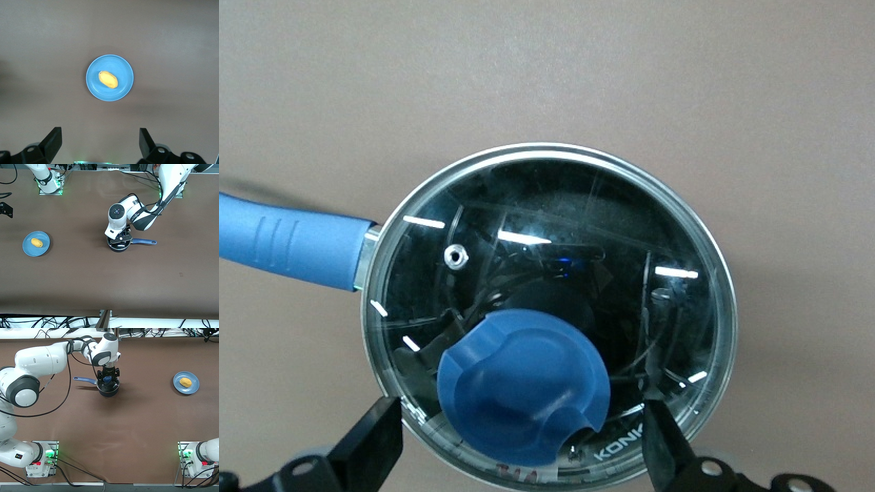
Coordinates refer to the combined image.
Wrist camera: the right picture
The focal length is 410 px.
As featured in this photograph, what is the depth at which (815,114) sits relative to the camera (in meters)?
0.234

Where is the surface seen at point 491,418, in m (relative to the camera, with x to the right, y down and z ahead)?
(-0.020, 0.062, 0.146)

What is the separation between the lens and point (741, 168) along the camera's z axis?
24.4cm

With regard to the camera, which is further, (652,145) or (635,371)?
(652,145)

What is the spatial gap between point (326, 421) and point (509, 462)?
0.779 feet

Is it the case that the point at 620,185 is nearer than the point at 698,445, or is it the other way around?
the point at 620,185

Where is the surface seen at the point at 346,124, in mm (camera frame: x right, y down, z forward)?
(-130, -79, 265)

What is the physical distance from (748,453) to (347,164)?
1.117 feet

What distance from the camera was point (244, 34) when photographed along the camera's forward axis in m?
0.260

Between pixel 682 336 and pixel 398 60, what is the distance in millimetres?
229

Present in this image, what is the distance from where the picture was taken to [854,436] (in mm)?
271

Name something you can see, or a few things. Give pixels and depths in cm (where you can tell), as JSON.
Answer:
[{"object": "glass lid", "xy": [631, 227]}, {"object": "blue knob", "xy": [525, 384], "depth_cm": 14.4}]

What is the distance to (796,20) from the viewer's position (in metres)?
0.226

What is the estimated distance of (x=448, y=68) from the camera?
25.1cm

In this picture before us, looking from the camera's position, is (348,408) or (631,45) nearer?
(631,45)

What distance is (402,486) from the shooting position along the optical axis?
0.320m

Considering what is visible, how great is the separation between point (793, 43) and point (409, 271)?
0.242 meters

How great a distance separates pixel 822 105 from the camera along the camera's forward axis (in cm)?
23.3
